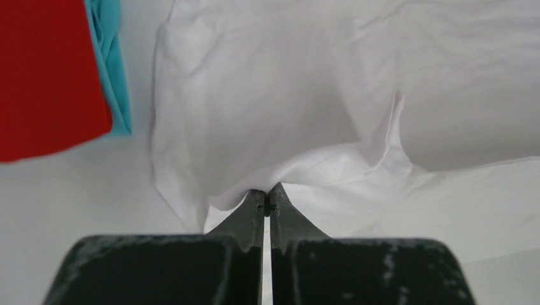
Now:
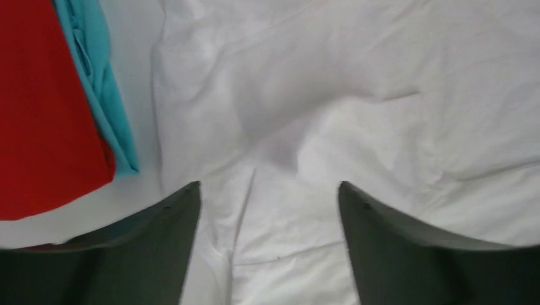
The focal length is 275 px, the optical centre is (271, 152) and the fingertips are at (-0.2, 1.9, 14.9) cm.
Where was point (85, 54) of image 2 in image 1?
[98, 23]
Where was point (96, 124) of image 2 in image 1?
[101, 84]
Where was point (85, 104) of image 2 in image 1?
[93, 64]
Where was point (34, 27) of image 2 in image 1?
out of view
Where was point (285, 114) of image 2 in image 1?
[268, 97]
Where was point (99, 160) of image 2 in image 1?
[100, 113]
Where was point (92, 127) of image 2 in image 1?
[98, 85]
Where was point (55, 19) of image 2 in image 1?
out of view
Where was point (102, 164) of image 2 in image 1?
[103, 115]
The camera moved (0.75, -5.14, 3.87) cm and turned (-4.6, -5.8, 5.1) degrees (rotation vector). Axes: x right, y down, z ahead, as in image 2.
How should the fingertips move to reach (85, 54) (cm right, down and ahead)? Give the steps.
Same point in image 1: (98, 23)
Lens distortion: small
Without the rotation = (98, 23) rotated by (4.6, 5.8, -5.1) degrees = (118, 18)
Parallax in y = 18 - 54 = -36 px
Pixels from centre = 18 - 152 = -134 px
Depth = (focal length * move down - pixels from centre * move ahead) / parallax = (275 * (-5.14) - (-134) * 3.87) / (-36) = (-1413.5 - (-518.58)) / (-36) = -894.92 / (-36) = 24.9 cm
Right of the camera: about -17.2 cm
Down from the camera: about -9.0 cm
Offset = (right, down, depth) - fingertips = (-17.2, -9.0, 24.9) - (-0.2, 1.9, 14.9) = (-17.0, -10.9, 10.0) cm
Between the fingers? no
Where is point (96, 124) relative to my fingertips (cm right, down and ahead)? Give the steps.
Same point in image 1: (101, 84)
Lens distortion: small
Without the rotation = (101, 84) rotated by (4.6, 5.8, -5.1) degrees = (128, 78)
Parallax in y = 78 - 124 = -46 px
Pixels from centre = 78 - 152 = -74 px
Depth = (focal length * move down - pixels from centre * move ahead) / parallax = (275 * (-5.14) - (-74) * 3.87) / (-46) = (-1413.5 - (-286.38)) / (-46) = -1127.12 / (-46) = 24.5 cm
Right of the camera: about -15.8 cm
Down from the camera: about -2.5 cm
Offset = (right, down, depth) - fingertips = (-15.8, -2.5, 24.5) - (-0.2, 1.9, 14.9) = (-15.6, -4.4, 9.6) cm
Between the fingers? no
